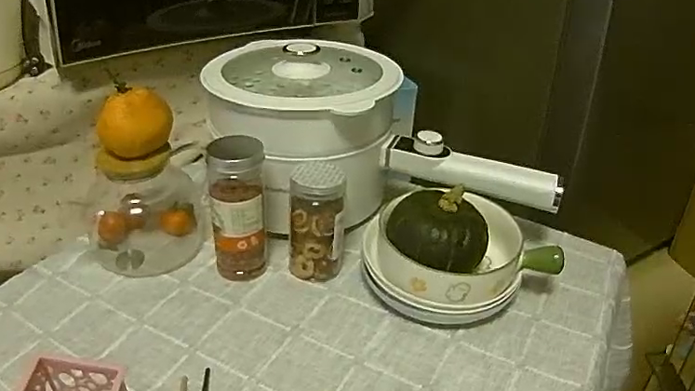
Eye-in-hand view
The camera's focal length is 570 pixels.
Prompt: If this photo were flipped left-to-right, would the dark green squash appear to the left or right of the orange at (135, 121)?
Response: left

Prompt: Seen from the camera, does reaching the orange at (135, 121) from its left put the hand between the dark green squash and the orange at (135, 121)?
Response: no

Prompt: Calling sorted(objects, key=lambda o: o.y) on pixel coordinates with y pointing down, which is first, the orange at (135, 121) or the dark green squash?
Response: the orange

